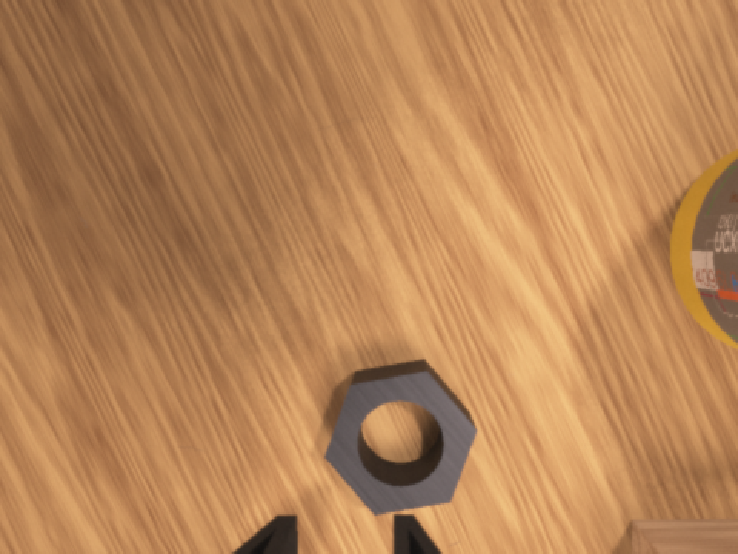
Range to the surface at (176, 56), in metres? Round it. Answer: approximately 0.20 m
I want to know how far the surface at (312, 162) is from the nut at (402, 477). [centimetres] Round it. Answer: approximately 10 cm
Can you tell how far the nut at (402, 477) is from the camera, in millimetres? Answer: approximately 192 mm
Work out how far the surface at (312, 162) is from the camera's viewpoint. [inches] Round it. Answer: approximately 8 in
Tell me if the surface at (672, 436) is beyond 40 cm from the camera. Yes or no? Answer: no
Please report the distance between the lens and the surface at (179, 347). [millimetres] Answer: approximately 208 mm
